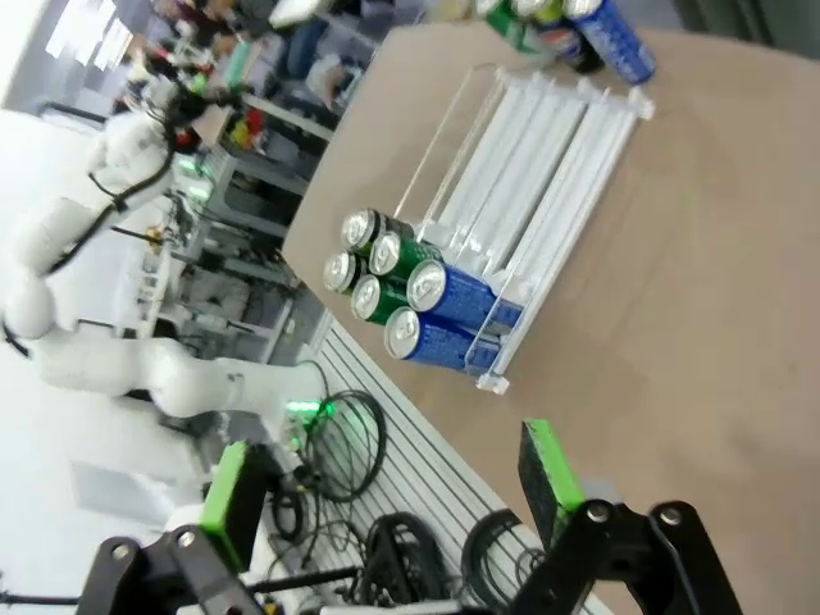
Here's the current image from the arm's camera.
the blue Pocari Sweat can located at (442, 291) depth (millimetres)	430
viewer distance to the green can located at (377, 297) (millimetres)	498
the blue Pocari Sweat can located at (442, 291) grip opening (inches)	1.9
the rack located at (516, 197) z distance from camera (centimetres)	55.8
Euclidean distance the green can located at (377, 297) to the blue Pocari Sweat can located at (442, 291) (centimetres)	9.4
